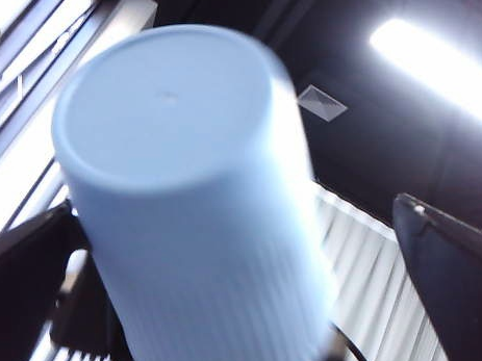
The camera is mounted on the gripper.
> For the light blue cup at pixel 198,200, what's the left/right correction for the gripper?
Left by 0.008 meters
